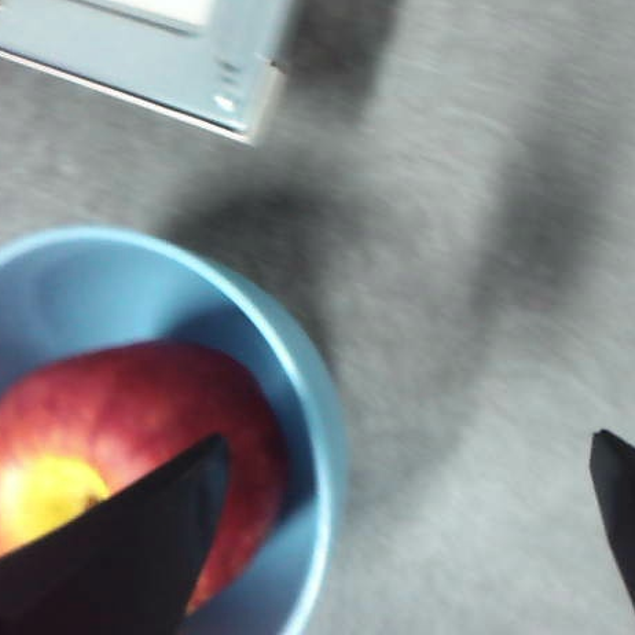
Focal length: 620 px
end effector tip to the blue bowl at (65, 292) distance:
11.6cm
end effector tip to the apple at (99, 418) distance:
7.0cm
